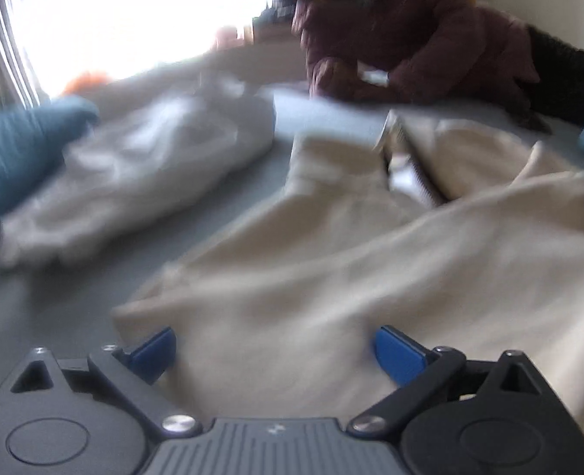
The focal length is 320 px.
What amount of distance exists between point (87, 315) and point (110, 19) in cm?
171.3

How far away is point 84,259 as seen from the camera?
255 millimetres

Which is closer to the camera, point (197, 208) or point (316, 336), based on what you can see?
point (316, 336)

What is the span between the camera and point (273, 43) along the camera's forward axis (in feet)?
4.317

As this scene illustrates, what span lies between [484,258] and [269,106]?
35.1cm

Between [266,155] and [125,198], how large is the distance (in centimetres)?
18.7

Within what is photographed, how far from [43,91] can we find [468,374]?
63.65 inches

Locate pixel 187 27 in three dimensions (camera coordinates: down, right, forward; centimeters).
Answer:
(-113.0, -53.4, 138.5)

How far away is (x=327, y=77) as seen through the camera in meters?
0.571

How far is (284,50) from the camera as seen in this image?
4.340 ft

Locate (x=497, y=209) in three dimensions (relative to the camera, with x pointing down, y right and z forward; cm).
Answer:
(-2.3, 15.7, 21.0)

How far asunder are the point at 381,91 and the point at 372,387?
0.584 m

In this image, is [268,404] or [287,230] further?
[287,230]

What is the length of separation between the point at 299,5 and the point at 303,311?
29.08 inches

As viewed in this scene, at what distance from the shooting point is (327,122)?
1.618 ft

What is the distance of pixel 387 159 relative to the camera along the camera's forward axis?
266mm

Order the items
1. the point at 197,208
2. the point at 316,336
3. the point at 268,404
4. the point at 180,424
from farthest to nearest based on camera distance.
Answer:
1. the point at 197,208
2. the point at 316,336
3. the point at 268,404
4. the point at 180,424

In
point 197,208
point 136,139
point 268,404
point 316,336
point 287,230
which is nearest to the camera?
point 268,404

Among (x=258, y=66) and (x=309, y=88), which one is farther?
(x=258, y=66)

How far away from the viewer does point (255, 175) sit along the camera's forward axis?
0.355 metres

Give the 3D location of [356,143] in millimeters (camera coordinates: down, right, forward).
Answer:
(-82, 57, 272)

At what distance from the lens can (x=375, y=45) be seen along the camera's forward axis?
1.993 feet

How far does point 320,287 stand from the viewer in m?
0.173
